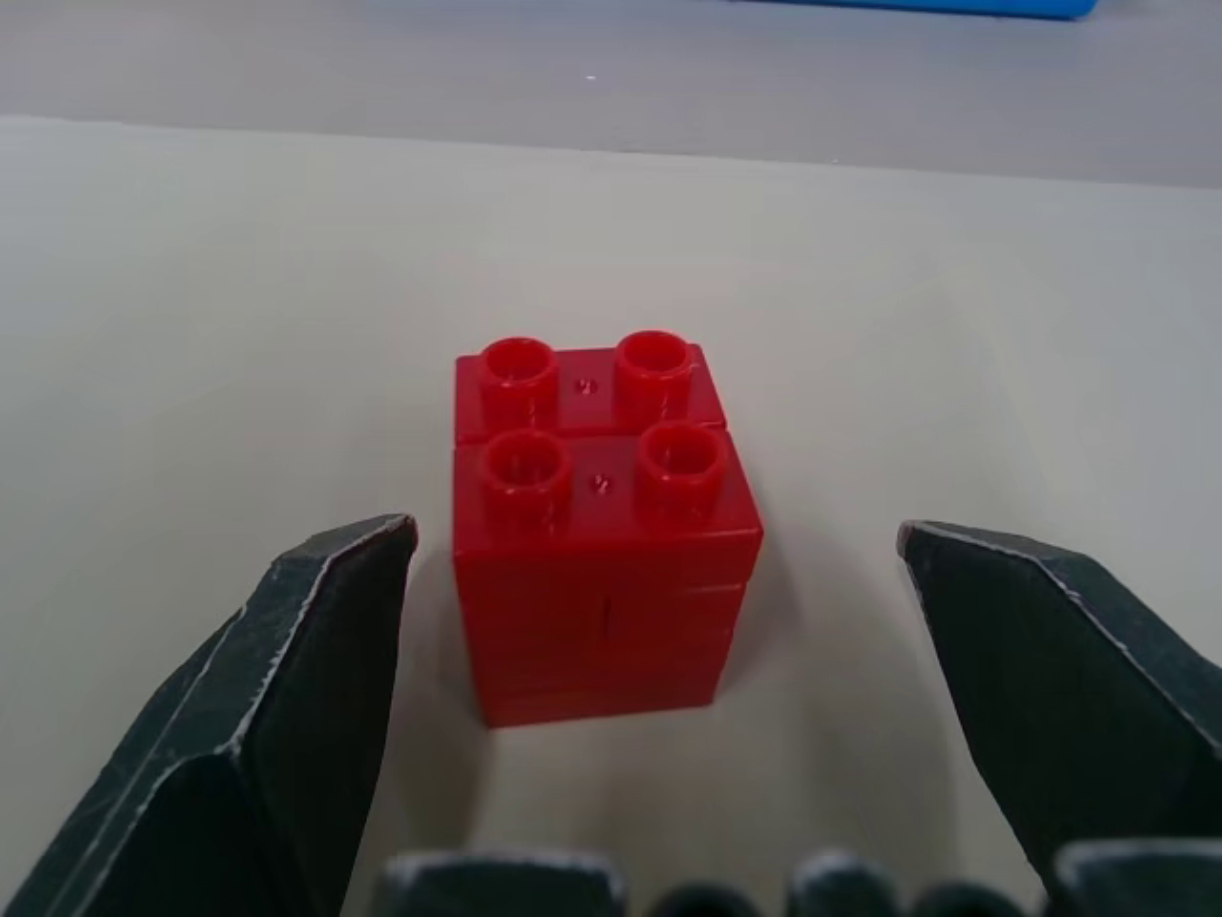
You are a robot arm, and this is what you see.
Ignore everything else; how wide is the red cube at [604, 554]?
1.3 inches

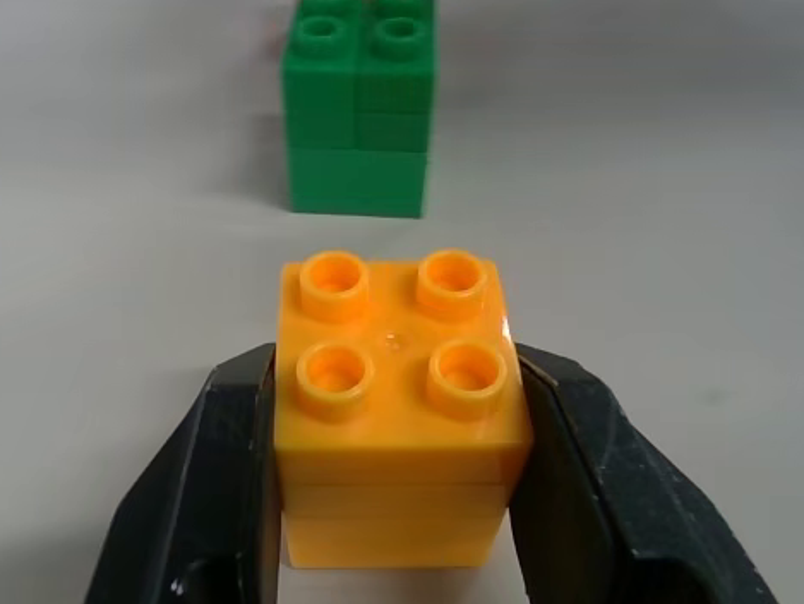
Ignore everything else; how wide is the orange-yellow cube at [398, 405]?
1.2 inches

